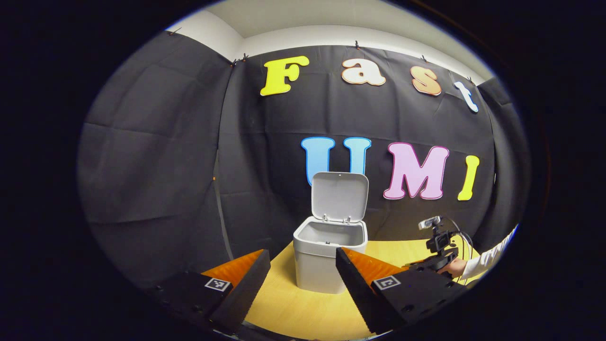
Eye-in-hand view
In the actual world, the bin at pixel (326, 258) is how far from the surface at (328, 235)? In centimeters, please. 20.5cm
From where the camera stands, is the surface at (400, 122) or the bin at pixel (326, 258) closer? the bin at pixel (326, 258)
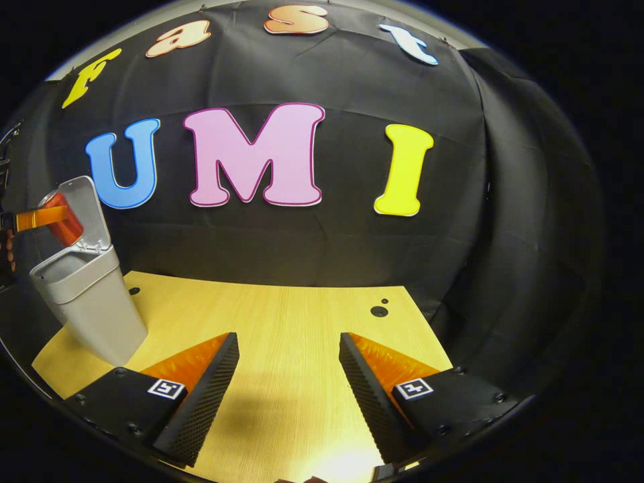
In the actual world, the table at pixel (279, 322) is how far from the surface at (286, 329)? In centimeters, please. 3.2cm
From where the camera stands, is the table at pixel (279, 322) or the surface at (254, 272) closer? the table at pixel (279, 322)
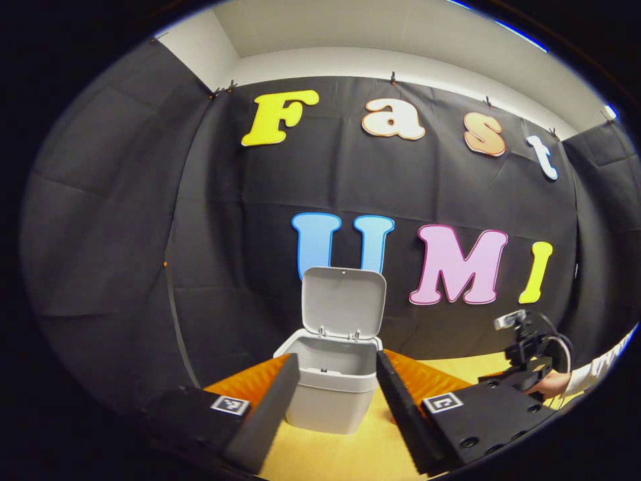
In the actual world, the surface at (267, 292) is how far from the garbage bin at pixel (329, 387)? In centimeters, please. 51.0cm
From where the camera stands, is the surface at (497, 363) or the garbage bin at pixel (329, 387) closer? the garbage bin at pixel (329, 387)
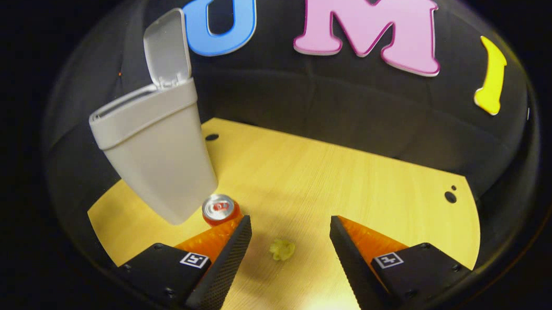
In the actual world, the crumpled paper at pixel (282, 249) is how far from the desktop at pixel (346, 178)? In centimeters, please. 25.4cm
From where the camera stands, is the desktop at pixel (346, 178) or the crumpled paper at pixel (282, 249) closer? the crumpled paper
